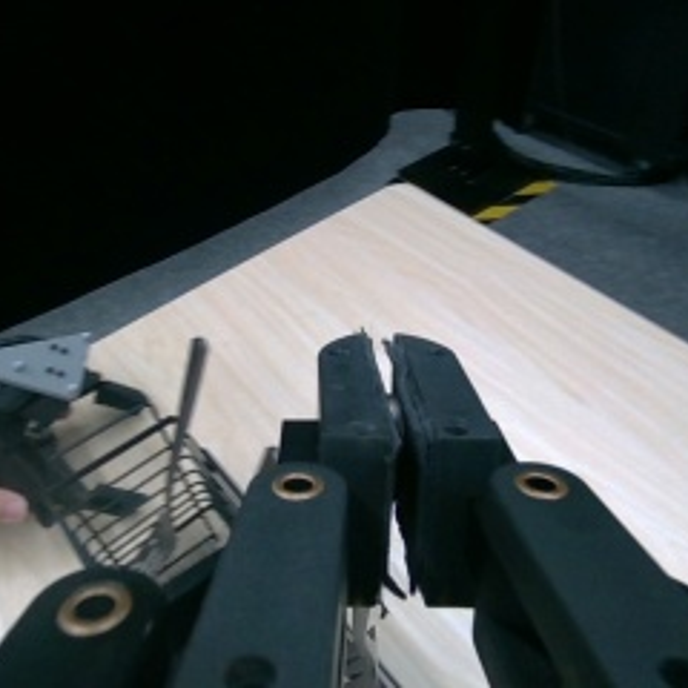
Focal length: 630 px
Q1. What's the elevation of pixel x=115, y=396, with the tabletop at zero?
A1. 34 millimetres

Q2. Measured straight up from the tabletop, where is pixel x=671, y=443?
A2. 0 millimetres

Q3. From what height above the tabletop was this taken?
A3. 412 millimetres

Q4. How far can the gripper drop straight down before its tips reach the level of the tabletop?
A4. 325 millimetres

